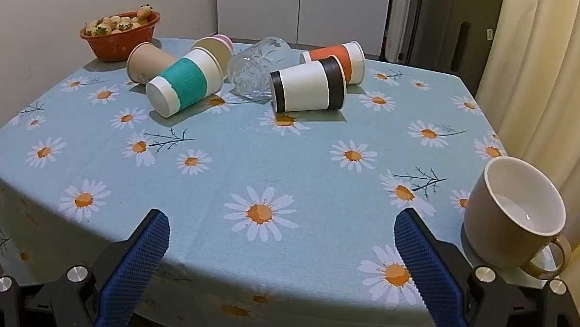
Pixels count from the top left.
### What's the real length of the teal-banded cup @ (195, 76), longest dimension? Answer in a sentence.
At its longest, the teal-banded cup @ (195, 76) measures roughly 10.9cm.

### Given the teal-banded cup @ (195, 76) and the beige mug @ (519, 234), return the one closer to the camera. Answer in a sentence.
Of the teal-banded cup @ (195, 76) and the beige mug @ (519, 234), nearest the camera position is the beige mug.

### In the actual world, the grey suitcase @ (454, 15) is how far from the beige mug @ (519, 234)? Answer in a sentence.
The actual distance between the grey suitcase @ (454, 15) and the beige mug @ (519, 234) is close to 111.1cm.

